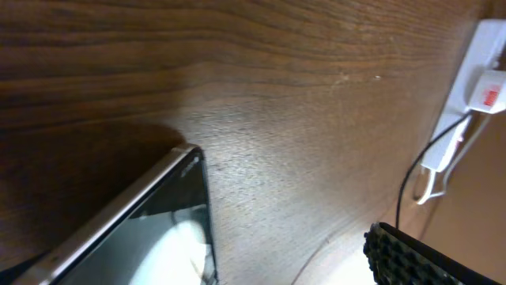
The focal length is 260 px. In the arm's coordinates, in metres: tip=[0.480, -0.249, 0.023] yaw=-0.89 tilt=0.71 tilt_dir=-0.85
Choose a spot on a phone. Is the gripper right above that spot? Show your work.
Phone: pixel (143, 245)
Spot straight below the gripper: (214, 202)
Error right in the image ≈ -0.033 m
Error up in the image ≈ 0.004 m
Image right, in the arm's axes = (cos(yaw), sin(yaw)) = (cos(-0.89), sin(-0.89)) = (0.629, -0.777)
Image up, in the arm's axes = (-sin(yaw), cos(yaw)) = (0.777, 0.629)
Move = error right × image right + error up × image up = -0.033 × (0.629, -0.777) + 0.004 × (0.777, 0.629) = (-0.018, 0.028) m
New position = tip + move = (0.480, -0.249) + (-0.018, 0.028) = (0.462, -0.221) m
Length of the move = √((-0.018)² + 0.028²) = 0.033 m
Lined up (within 0.02 m)? 0.033 ≥ 0.02, so no
